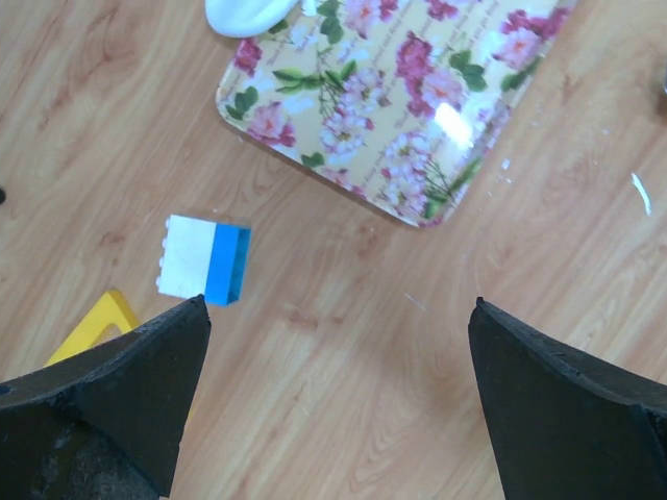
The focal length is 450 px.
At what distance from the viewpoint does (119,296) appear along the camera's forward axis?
0.40 meters

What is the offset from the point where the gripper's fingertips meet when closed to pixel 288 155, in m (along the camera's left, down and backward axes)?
(0.038, -0.094, -0.211)

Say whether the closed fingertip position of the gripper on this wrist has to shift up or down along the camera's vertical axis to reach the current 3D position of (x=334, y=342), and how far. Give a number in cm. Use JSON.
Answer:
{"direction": "down", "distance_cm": 5.8}

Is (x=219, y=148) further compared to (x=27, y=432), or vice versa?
(x=219, y=148)

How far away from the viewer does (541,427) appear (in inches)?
3.65

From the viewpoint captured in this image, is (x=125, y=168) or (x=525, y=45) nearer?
(x=525, y=45)

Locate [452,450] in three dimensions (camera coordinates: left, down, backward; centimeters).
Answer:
(-9.9, 16.6, -36.8)

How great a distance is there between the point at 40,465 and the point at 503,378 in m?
0.10

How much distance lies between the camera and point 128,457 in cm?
9.3

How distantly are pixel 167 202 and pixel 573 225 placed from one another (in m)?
0.34

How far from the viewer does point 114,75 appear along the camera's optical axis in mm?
394

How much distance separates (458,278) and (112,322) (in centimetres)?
29.4

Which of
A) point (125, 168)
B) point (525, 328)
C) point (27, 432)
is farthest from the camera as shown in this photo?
point (125, 168)

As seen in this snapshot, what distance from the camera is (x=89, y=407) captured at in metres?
0.08

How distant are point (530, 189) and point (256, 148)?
0.23 meters

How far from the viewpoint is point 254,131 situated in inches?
14.44

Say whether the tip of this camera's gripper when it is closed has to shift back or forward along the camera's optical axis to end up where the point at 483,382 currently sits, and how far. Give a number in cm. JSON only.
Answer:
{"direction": "back", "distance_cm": 1.9}

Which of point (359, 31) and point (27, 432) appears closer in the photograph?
point (27, 432)

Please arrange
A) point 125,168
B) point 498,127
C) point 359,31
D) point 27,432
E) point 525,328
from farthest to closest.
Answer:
point 125,168
point 359,31
point 498,127
point 525,328
point 27,432

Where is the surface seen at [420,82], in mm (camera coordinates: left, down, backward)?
(-69, -133, -358)

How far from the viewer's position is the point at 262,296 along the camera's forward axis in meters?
0.39

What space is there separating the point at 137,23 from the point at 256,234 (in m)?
0.21

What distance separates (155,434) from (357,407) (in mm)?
292

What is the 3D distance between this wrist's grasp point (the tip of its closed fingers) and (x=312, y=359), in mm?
244

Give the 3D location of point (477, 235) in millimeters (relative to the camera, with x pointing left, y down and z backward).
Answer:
(-116, -11, -361)

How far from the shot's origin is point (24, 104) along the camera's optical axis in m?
0.41

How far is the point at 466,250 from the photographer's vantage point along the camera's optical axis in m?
0.36
